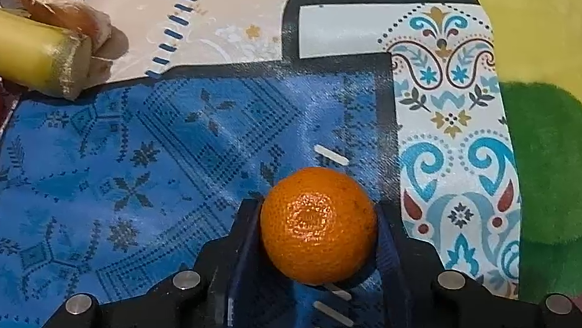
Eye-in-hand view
Hooking the orange peel and towing it rightward across the picture would take it which way, toward the centre or away from the centre?
toward the centre
If the orange peel were nudged slightly to the left in the image, would the gap between it and the lone mandarin @ (319,225) in the photo shrink?
no
If the camera moved only as far as the orange peel is away, would it still fall short of the lone mandarin @ (319,225)?
no
